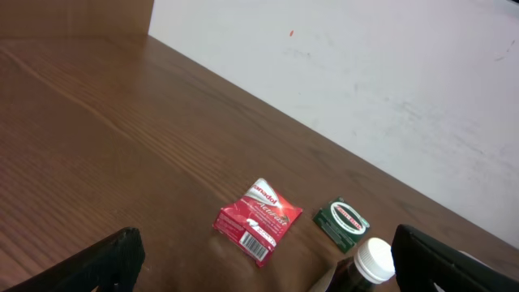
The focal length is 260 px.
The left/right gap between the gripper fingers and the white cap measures nine centimetres to the right.
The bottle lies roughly fifteen centimetres from the fingertips.
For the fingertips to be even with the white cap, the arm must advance seven centimetres.
